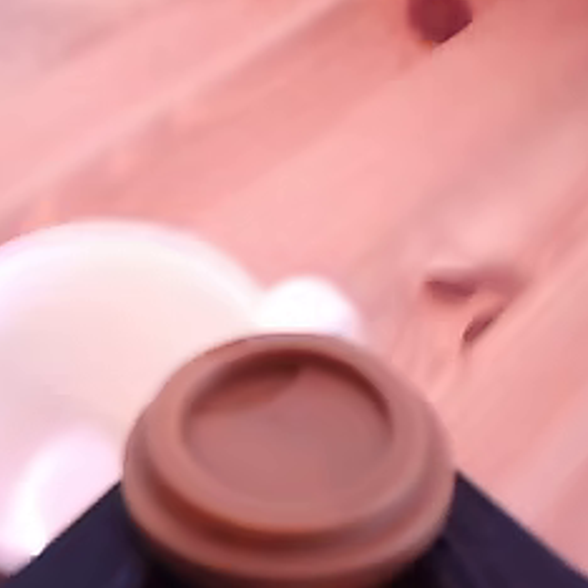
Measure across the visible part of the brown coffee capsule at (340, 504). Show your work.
Real span ≈ 2.6 cm
Opposite edges: (186, 578), (449, 453)
Span in pixels = √((449 - 186)² + (578 - 453)²) = 291 px
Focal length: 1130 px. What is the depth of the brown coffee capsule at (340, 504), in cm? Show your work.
Depth = focal length × real span / span in pixels = 1130 × 2.6 / 291 = 10.1 cm
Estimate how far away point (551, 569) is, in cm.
9.2
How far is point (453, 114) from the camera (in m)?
0.403
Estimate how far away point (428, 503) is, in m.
0.100
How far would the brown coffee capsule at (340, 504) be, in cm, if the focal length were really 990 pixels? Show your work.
Depth = focal length × real span / span in pixels = 990 × 2.6 / 291 = 8.8 cm
